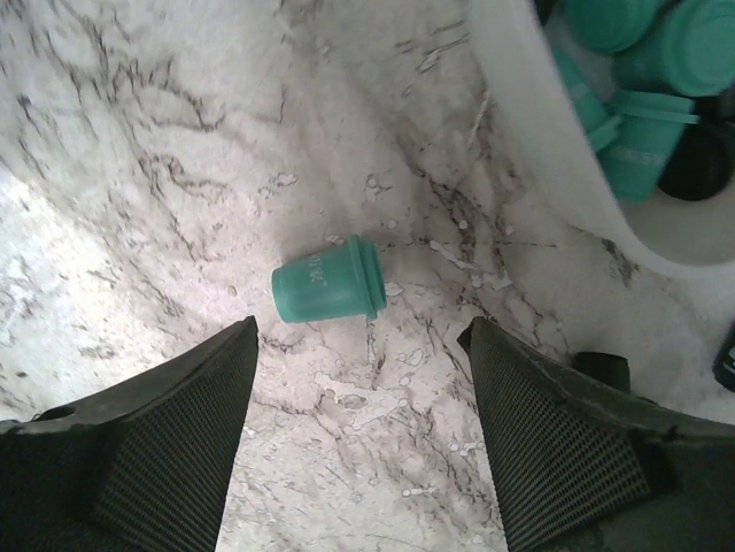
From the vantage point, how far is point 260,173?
7.55 inches

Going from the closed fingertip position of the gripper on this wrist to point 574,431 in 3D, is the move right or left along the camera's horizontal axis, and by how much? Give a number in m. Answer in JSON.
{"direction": "right", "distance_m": 0.040}

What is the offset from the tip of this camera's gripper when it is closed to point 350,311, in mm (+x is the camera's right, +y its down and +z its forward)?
(-2, -5, 35)

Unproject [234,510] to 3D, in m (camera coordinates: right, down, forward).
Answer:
(-0.069, 0.118, 0.228)

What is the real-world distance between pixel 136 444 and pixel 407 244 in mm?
155

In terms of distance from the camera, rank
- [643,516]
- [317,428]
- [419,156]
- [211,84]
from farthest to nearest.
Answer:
[317,428] → [419,156] → [211,84] → [643,516]

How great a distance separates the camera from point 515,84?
0.524 feet

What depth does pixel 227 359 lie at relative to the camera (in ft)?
0.386

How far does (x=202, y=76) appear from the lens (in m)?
0.179

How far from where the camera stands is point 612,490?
0.064 metres

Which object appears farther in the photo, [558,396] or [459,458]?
[459,458]

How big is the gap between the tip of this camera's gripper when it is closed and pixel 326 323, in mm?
65

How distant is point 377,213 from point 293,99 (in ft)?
0.196

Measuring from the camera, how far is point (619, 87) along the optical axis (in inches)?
7.83

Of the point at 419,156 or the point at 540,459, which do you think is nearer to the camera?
the point at 540,459

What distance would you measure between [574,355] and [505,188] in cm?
9.9

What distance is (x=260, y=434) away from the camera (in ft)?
0.722

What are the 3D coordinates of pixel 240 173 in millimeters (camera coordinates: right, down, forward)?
(-55, -45, 190)

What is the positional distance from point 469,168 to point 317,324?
101 millimetres

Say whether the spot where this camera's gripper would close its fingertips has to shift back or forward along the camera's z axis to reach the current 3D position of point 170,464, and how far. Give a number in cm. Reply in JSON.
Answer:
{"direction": "back", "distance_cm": 6.4}

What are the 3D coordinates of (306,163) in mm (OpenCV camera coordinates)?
(-27, -49, 194)

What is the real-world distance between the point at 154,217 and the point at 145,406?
0.429 feet

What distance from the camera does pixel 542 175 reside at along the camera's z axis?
0.193 metres

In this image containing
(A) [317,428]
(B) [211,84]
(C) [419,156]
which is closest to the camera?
(B) [211,84]

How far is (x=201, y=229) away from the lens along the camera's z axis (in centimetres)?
19.3

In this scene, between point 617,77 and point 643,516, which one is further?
point 617,77

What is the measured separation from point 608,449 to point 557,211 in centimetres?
16.6
